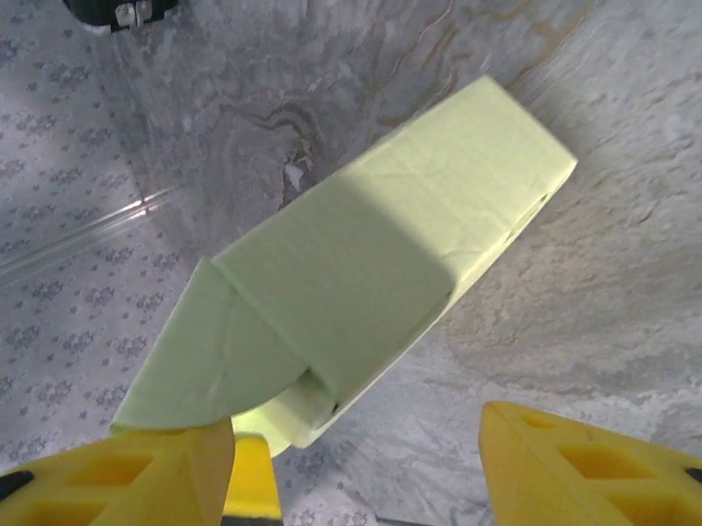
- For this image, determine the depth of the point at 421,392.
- 313 millimetres, roughly.
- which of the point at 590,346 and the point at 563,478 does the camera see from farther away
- The point at 590,346 is the farther one.
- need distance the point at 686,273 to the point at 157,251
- About 862 millimetres, straight-line.
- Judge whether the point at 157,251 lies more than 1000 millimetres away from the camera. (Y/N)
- N
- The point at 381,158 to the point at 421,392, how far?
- That's roughly 243 millimetres.
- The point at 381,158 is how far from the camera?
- About 107 millimetres from the camera.
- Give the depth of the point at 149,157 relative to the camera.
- I'd say 599 millimetres.
